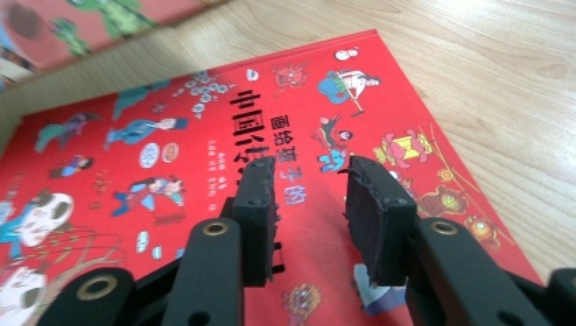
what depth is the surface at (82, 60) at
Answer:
approx. 25 centimeters
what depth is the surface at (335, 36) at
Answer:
approx. 21 centimeters
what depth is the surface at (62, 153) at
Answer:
approx. 17 centimeters
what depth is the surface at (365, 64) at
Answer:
approx. 17 centimeters
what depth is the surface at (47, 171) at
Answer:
approx. 16 centimeters
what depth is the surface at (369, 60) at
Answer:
approx. 18 centimeters
